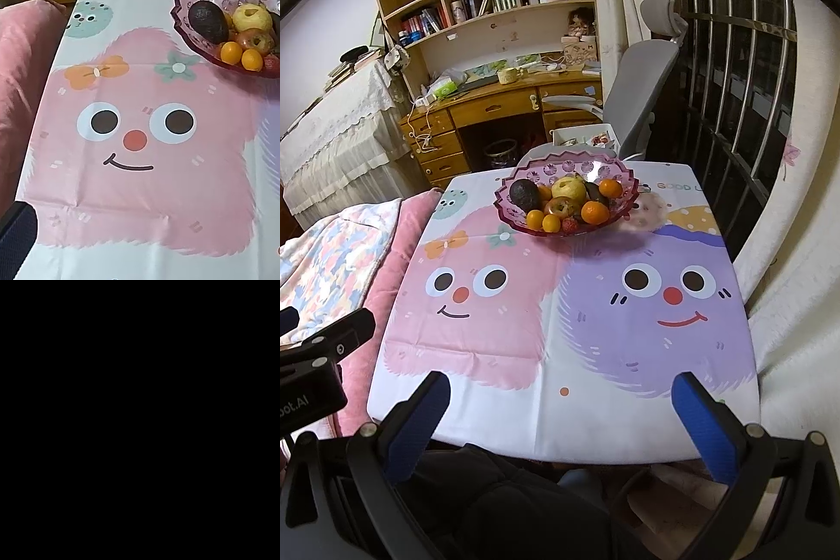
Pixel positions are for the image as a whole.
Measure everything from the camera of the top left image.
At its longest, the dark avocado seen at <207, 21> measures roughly 8 cm.
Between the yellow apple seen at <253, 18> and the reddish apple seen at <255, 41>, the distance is 6 cm.
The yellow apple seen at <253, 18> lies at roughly 47 cm from the camera.
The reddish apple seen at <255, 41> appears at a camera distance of 44 cm.
